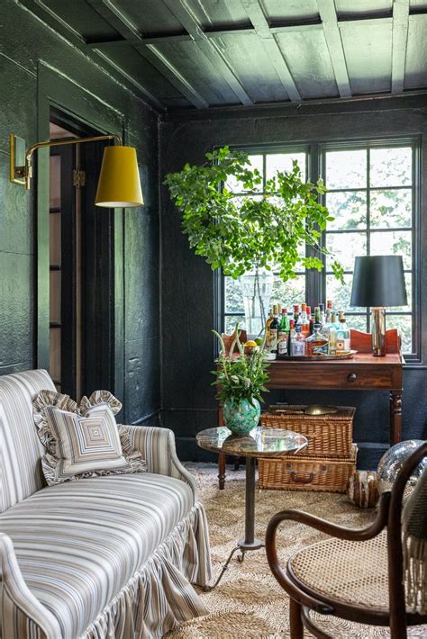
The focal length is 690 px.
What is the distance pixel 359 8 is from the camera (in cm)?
342

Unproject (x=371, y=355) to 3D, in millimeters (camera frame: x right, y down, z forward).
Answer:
(1068, 247, 4656)

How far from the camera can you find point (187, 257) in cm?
523

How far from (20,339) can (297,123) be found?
9.20ft

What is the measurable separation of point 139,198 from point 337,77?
6.98ft

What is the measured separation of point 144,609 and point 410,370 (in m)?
3.01

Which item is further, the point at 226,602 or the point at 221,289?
the point at 221,289

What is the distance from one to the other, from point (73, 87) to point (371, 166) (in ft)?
7.42

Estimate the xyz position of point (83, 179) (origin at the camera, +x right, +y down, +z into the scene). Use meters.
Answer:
(-0.83, -0.90, 4.41)

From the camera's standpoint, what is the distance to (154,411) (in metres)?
5.15

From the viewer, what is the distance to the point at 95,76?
4.05 metres

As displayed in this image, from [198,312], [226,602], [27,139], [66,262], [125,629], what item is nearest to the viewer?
[125,629]

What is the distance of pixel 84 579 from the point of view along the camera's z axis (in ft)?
6.47

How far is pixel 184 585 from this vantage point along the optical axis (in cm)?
267

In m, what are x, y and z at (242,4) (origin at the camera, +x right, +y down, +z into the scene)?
(0.14, -1.52, 3.33)

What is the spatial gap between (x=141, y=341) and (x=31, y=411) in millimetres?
2075

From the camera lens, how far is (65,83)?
12.0ft

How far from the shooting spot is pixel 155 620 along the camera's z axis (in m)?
2.48

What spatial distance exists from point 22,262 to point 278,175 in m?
2.17

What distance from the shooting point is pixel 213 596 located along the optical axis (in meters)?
2.86

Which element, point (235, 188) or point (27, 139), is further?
point (235, 188)

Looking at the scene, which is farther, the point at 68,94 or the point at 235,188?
the point at 235,188

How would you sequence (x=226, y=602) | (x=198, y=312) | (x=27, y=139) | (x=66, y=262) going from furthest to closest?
(x=198, y=312) → (x=66, y=262) → (x=27, y=139) → (x=226, y=602)
